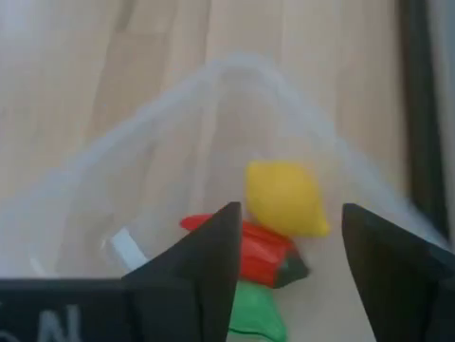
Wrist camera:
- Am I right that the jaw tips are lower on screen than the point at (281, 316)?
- No
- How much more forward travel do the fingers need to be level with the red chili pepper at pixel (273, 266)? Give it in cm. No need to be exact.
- Around 6 centimetres
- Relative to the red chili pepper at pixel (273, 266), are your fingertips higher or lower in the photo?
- Higher
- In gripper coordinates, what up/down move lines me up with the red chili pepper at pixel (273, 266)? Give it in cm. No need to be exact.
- Down: 6 centimetres
